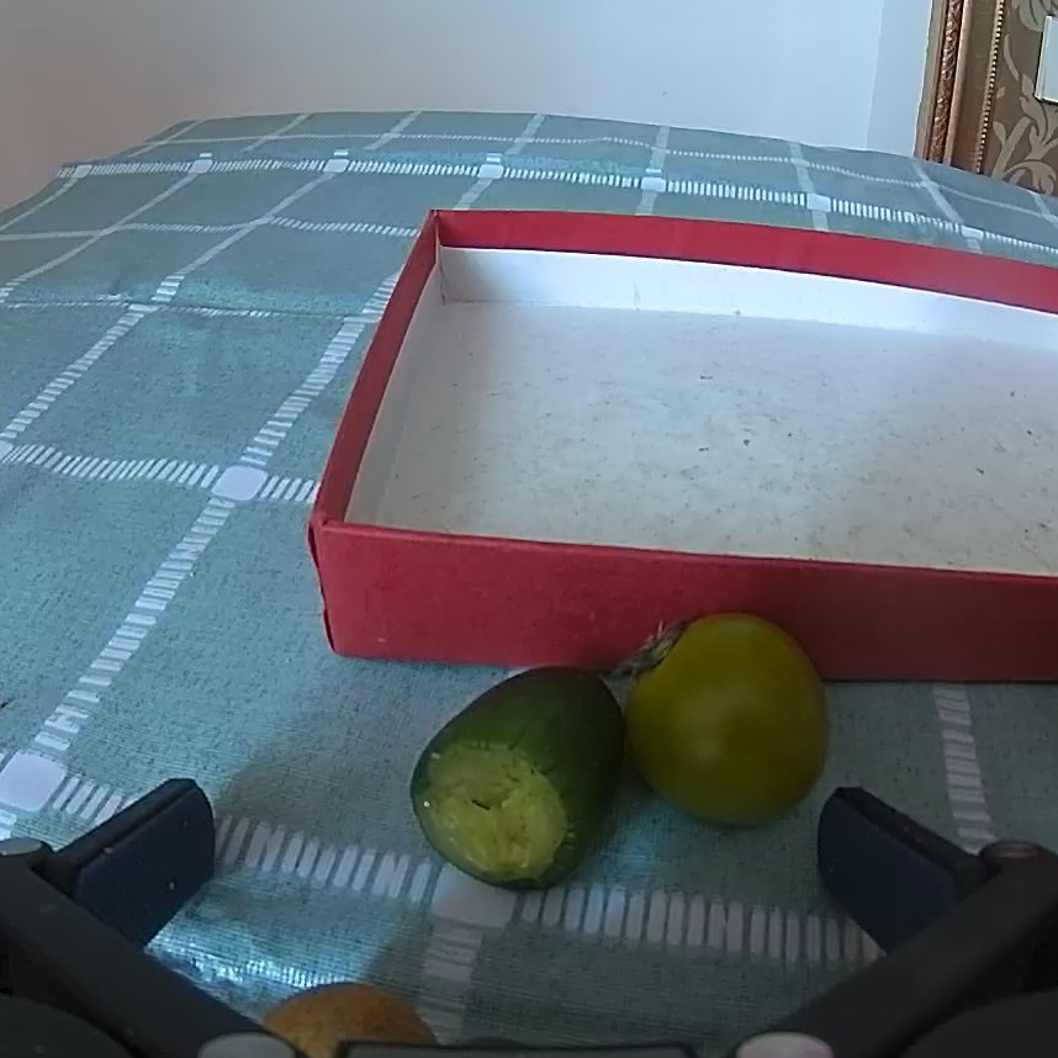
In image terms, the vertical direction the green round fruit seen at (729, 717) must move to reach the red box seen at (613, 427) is up.
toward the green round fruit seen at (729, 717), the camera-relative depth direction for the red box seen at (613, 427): closer
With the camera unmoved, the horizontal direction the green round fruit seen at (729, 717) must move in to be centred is left.
